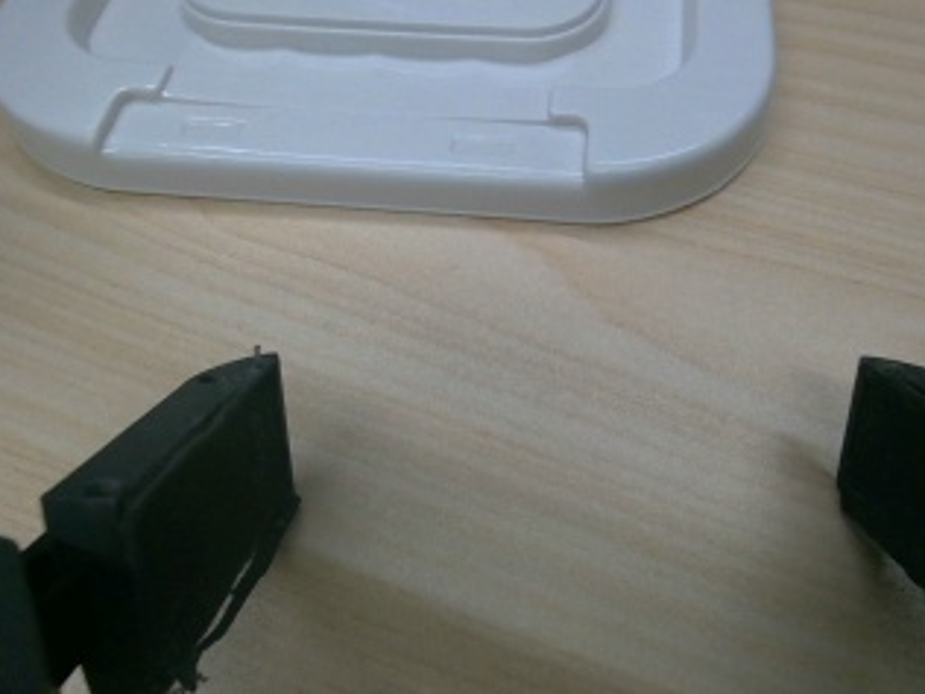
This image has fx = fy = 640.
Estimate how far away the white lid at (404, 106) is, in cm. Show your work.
Actual size ≈ 14.8 cm
Edge pixels: (4, 106), (765, 106)
Apparent size = 765 - 4 = 761 px
Depth = focal length * actual size / apparent size = 640 * 14.8 / 761 = 12.4 cm
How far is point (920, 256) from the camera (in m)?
0.121
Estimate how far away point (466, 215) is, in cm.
12.6
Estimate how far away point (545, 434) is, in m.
0.104
